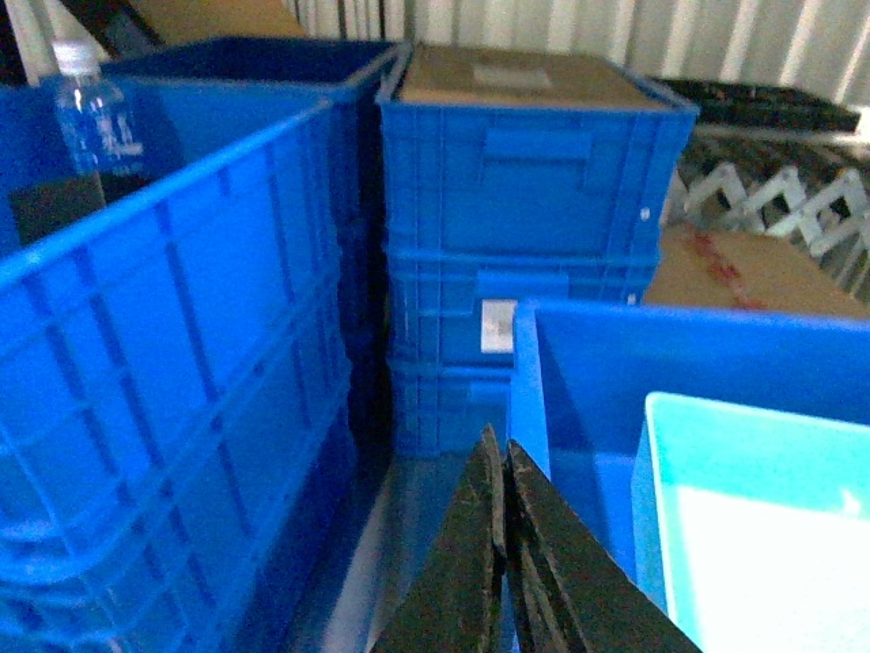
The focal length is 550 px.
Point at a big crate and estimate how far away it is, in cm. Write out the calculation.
Location: (484, 180)
Opposite edges: (385, 158), (674, 165)
Apparent size = √((674 − 385)² + (165 − 158)²) = 289 px
Real size ≈ 29.1 cm
Distance from the camera = focal length × real size ÷ apparent size = 550 × 29.1 ÷ 289 = 55.4 cm
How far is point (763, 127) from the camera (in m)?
1.06
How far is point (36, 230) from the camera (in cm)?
40.9
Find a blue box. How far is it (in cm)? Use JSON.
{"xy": [751, 497], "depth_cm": 49.4}
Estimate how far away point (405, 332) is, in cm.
65.2
